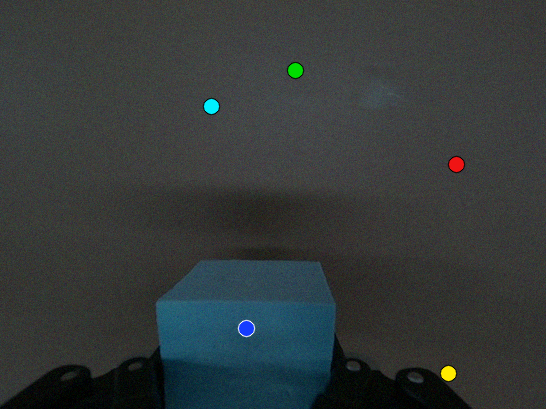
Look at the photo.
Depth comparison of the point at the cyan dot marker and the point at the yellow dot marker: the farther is the point at the yellow dot marker.
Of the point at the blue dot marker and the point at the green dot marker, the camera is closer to the point at the blue dot marker.
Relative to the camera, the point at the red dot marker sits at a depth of 22 cm.
